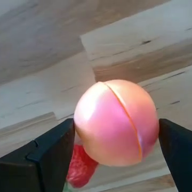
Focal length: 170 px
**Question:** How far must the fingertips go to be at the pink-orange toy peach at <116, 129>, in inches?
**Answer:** That's about 0.7in.

